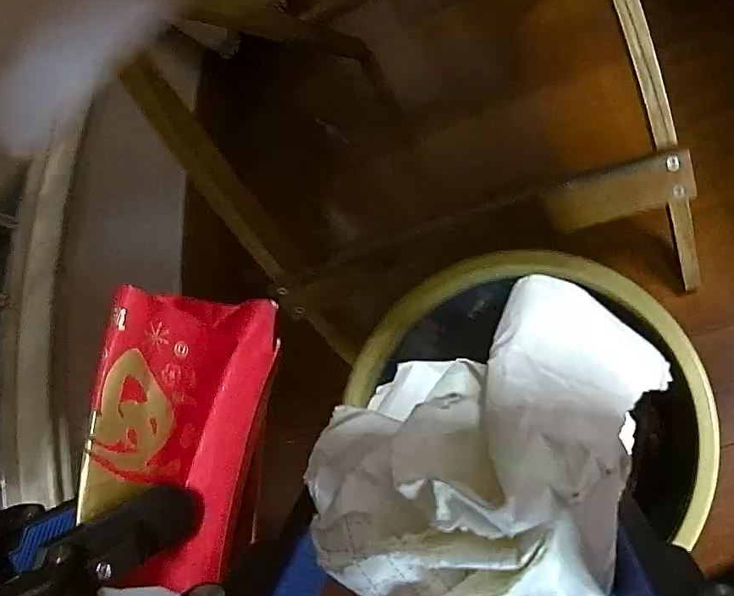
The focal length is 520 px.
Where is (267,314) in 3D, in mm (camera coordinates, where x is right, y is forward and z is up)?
(-32, 167, -5)

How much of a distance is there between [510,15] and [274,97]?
1.404 feet

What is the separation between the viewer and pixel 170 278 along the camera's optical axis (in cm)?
71.8

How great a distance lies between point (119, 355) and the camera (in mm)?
136

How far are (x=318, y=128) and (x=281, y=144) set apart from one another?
0.245 feet

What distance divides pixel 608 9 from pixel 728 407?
1.779ft

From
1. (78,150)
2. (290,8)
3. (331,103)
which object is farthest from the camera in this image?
(290,8)

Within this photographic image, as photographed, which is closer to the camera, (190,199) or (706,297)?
(706,297)

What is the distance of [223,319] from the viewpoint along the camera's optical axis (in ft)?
0.535

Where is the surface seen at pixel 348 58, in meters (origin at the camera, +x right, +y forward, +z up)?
(-0.045, 0.805, 0.398)

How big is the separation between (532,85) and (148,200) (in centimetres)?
55.9

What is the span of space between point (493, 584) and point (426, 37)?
0.799 meters

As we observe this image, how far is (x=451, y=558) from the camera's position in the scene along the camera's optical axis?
69 mm

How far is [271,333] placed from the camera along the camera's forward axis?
167mm

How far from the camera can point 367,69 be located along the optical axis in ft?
2.539

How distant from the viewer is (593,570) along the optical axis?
7.6 cm

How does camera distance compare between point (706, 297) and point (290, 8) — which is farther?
point (290, 8)

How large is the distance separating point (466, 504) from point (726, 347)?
48.5 centimetres

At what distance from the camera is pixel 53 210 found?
23.20 inches

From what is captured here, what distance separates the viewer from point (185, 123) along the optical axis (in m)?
0.452

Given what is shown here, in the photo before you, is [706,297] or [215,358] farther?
[706,297]

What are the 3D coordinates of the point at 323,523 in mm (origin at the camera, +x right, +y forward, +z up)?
(-10, 93, -43)

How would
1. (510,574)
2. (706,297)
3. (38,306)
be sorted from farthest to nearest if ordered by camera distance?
(38,306) > (706,297) > (510,574)
